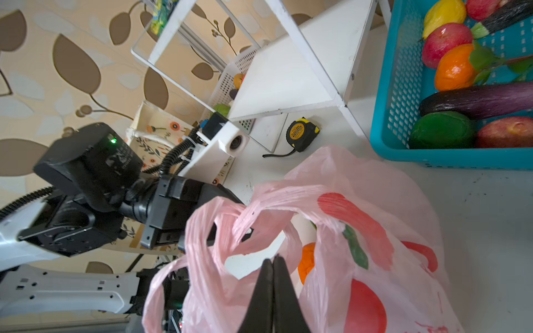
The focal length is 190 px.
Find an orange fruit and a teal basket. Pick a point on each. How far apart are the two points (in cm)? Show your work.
Orange fruit: pixel (456, 73), depth: about 25.3 cm
Teal basket: pixel (408, 79), depth: about 29.3 cm
Gap in the image plane: about 3.8 cm
Depth gap = 29.3 - 25.3 = 4.0 cm
Total distance = sqrt(gap in the image plane^2 + depth gap^2) = sqrt(3.8^2 + 4.0^2) = 5.5 cm
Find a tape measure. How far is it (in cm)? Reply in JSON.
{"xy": [302, 131], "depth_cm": 43.8}
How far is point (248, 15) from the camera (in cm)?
60.5
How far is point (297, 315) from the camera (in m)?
0.060
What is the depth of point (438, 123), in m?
0.237
